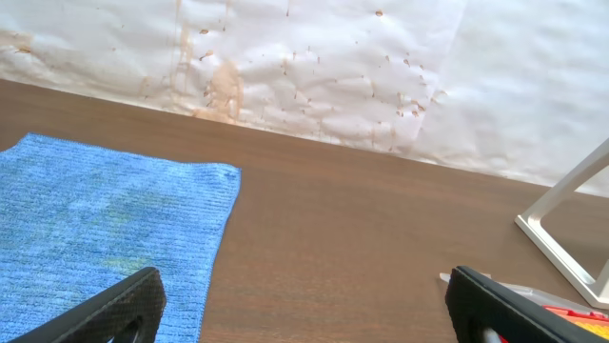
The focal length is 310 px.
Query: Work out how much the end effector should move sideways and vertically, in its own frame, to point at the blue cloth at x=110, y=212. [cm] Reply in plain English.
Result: To line the gripper up with the blue cloth at x=110, y=212 in its own frame, it should move 21.7cm left and 11.4cm down.
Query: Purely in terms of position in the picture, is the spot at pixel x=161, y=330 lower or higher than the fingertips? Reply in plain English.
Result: In the picture, the spot at pixel x=161, y=330 appears lower than the fingertips.
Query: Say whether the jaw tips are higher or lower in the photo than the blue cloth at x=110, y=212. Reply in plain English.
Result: The jaw tips are lower in the photo.
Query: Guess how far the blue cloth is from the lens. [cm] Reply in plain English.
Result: From where the picture was taken, the blue cloth is about 33.4cm away.
